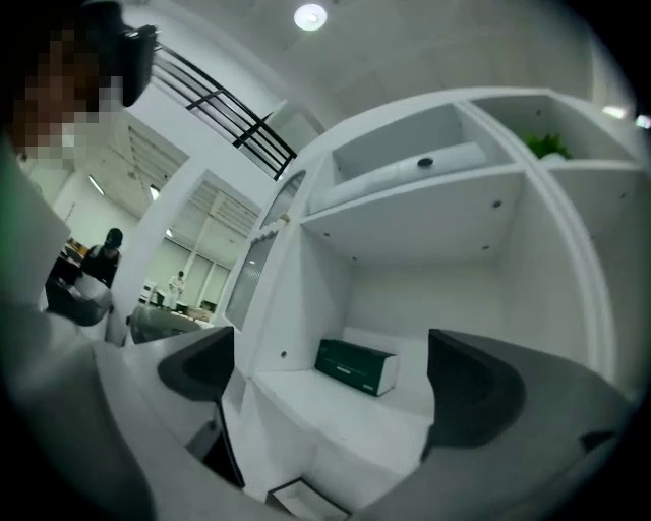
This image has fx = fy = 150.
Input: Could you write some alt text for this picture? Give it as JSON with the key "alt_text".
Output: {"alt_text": "Fisheye view from a gripper facing a white shelving unit that holds a dark green box, with people in the room behind."}
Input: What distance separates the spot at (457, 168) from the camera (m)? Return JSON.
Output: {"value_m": 0.151}
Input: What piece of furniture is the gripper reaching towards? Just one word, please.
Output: Shelf
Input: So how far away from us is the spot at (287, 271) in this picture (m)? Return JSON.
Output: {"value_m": 0.299}
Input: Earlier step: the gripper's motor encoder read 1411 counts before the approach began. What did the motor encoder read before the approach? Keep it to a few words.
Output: 1411 counts
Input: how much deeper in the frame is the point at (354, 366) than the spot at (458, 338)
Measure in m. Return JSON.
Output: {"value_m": 0.190}
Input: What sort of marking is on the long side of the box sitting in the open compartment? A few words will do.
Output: Small, pale printed lettering
